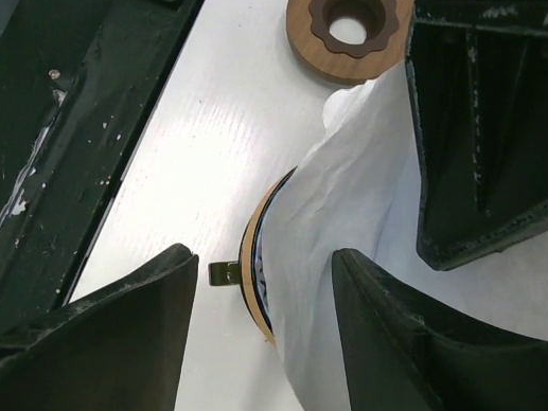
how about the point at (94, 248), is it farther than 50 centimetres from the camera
No.
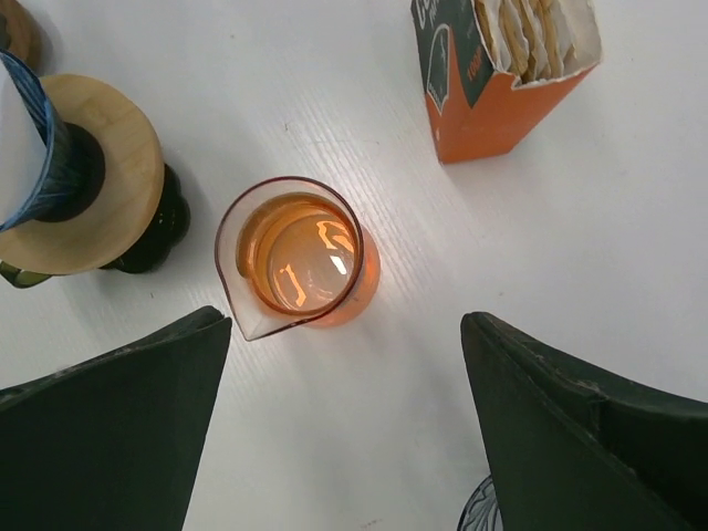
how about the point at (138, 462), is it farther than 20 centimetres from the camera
No.
